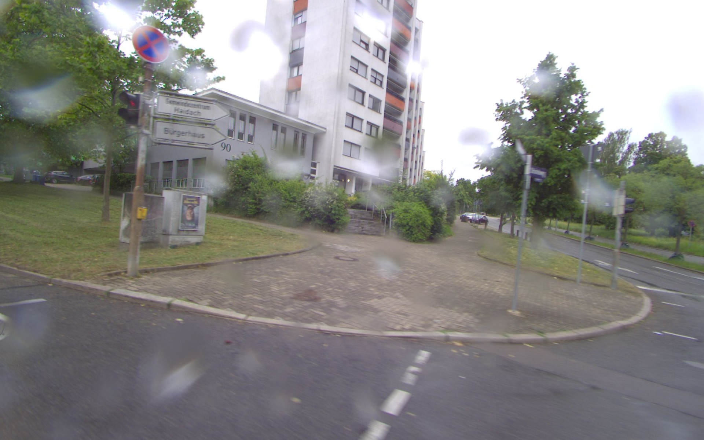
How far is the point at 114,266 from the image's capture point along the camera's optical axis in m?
6.52

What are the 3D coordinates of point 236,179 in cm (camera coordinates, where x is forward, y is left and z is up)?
(2232, 724, 299)

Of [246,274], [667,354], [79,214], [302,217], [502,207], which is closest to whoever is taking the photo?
[667,354]

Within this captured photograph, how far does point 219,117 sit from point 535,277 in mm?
10858

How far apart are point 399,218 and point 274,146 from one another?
51.7 feet

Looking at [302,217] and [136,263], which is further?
[302,217]

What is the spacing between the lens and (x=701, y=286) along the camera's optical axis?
15.3m

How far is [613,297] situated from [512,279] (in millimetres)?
2745

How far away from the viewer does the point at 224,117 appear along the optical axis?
6.56 meters

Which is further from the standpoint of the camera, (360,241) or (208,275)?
(360,241)

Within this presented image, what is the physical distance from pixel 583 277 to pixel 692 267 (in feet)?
49.7

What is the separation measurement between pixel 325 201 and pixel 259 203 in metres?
4.88

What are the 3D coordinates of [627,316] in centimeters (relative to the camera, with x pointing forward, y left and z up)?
(841, -638, -193)

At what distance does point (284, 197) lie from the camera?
2090 cm

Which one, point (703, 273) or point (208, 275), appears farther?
point (703, 273)

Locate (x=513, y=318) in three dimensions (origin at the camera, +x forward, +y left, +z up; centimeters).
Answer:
(672, -298, -158)

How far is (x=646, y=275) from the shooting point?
684 inches

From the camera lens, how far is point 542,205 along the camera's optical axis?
63.5 feet

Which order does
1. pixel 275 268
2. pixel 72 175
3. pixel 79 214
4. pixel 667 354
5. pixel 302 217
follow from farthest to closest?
1. pixel 72 175
2. pixel 302 217
3. pixel 79 214
4. pixel 275 268
5. pixel 667 354

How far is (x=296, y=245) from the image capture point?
12.2m

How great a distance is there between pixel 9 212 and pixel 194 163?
53.9 ft

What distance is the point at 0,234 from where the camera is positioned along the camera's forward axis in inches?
347

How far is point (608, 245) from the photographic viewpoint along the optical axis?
33561 millimetres
